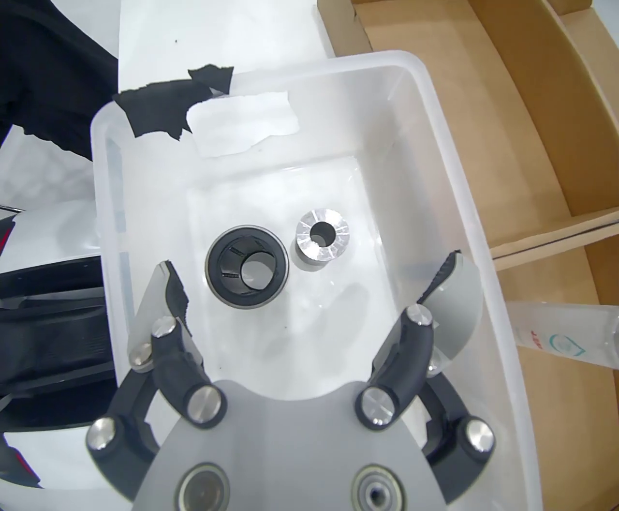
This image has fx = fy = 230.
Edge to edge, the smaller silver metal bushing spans 4cm.
